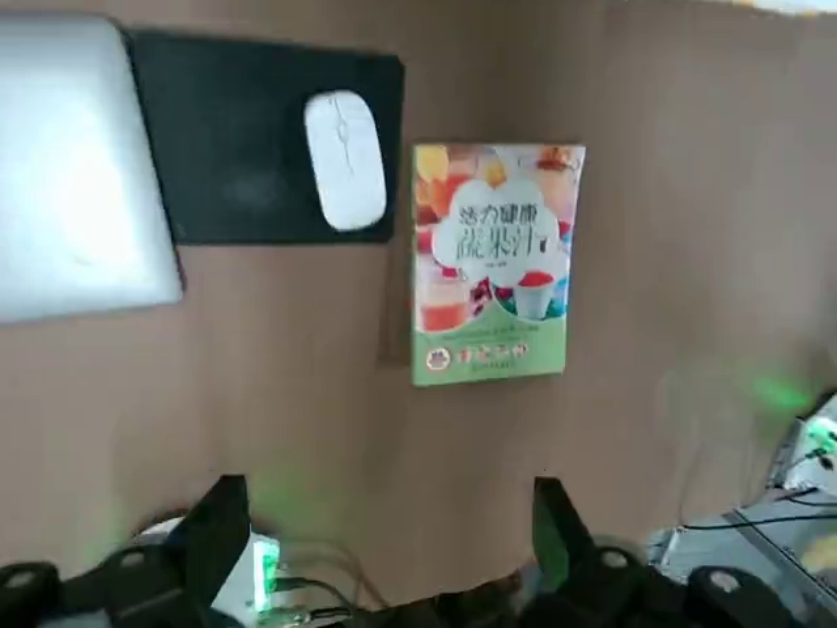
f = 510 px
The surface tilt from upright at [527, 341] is 77°.
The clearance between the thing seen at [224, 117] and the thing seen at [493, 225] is 1.4 centimeters.
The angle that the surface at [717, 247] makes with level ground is 0°.
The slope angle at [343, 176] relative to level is 7°.
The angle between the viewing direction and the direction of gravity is 31°.
